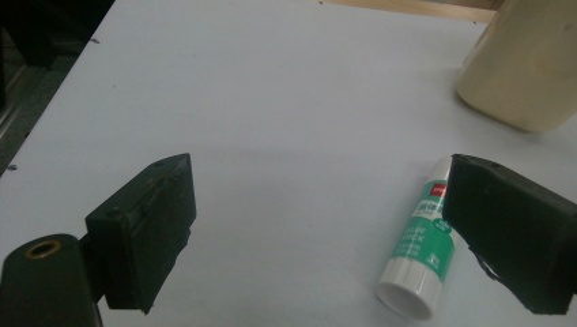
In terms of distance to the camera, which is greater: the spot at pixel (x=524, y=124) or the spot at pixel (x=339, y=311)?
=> the spot at pixel (x=524, y=124)
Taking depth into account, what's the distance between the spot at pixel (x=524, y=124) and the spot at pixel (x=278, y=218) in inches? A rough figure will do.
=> 9 inches
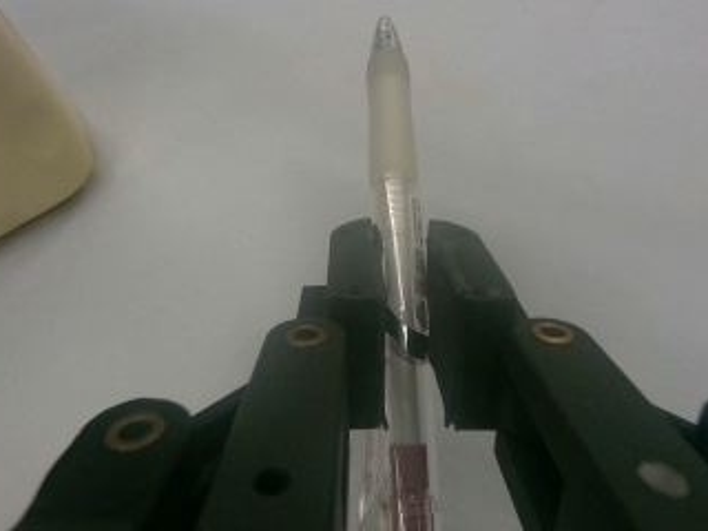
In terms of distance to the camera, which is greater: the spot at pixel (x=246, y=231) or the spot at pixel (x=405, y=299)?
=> the spot at pixel (x=246, y=231)
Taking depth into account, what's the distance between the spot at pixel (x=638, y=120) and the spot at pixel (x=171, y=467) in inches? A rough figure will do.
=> 8 inches
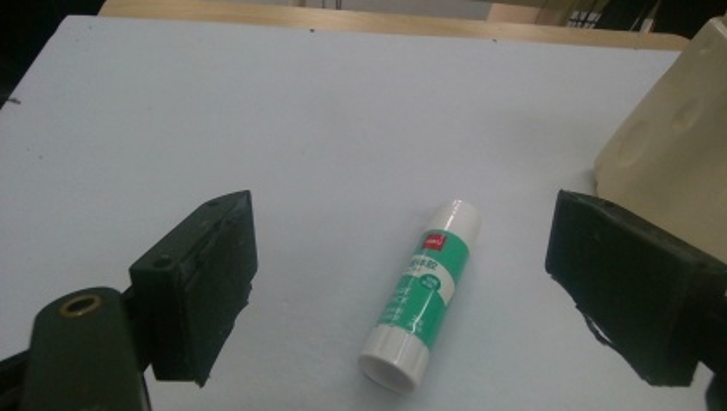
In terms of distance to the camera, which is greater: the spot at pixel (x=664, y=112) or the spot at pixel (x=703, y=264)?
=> the spot at pixel (x=664, y=112)
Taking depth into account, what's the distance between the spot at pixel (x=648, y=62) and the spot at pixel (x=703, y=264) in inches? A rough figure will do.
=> 20 inches
